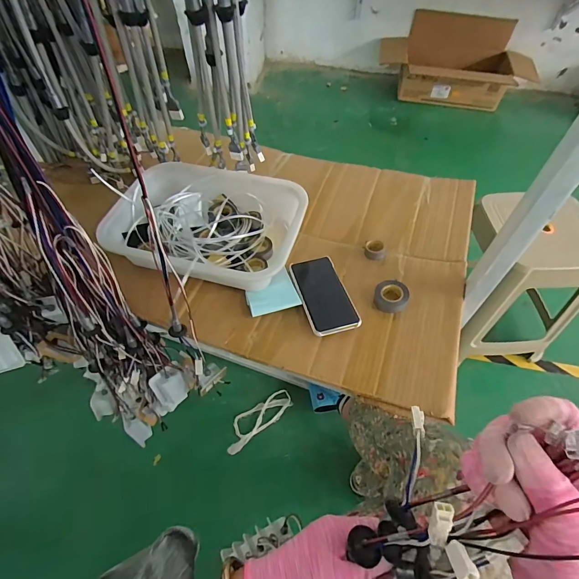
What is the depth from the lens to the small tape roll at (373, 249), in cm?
68.8
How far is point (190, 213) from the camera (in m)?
0.622
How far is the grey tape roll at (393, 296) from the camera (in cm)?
61.3
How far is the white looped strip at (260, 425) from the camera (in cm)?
112.0
